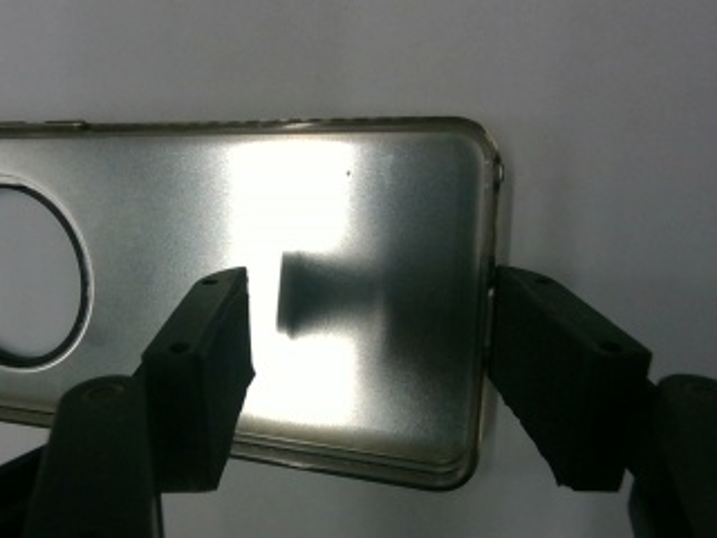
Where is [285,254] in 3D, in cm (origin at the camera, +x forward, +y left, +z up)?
(11.7, 1.8, 0.4)

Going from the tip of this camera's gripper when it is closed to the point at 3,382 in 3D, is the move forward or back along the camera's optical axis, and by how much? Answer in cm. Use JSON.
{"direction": "forward", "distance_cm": 2.9}

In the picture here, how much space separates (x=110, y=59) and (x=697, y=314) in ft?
0.479

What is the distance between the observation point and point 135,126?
0.394 ft

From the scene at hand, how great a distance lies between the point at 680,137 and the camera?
0.097m

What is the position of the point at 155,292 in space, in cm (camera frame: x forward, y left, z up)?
(12.7, 5.4, -0.6)

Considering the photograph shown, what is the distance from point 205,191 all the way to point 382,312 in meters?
0.053

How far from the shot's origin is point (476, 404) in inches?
4.44

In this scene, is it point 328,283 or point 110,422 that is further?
point 328,283

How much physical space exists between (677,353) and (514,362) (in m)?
0.042

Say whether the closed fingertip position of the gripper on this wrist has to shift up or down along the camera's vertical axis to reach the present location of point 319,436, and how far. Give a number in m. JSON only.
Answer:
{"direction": "down", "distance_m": 0.035}

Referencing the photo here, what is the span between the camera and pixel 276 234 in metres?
0.117

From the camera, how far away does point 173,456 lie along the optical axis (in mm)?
67

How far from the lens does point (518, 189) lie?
0.341 ft

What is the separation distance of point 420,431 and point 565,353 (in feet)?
0.182

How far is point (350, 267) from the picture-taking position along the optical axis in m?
0.114

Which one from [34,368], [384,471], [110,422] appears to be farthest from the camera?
[34,368]

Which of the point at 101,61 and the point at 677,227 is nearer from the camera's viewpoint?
the point at 677,227

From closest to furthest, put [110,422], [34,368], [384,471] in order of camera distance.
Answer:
[110,422]
[384,471]
[34,368]

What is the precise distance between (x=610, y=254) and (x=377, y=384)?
0.058m

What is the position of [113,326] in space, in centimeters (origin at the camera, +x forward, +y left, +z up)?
(13.1, 6.8, -1.6)

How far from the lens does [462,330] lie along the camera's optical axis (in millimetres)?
111

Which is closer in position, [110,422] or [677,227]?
[110,422]

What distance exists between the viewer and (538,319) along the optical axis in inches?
3.06

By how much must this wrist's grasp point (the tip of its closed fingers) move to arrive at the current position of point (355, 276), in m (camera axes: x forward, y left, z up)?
(0.000, 0.004, 0.006)

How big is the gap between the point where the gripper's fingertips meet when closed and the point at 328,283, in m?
0.011

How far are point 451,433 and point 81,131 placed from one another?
0.397 feet
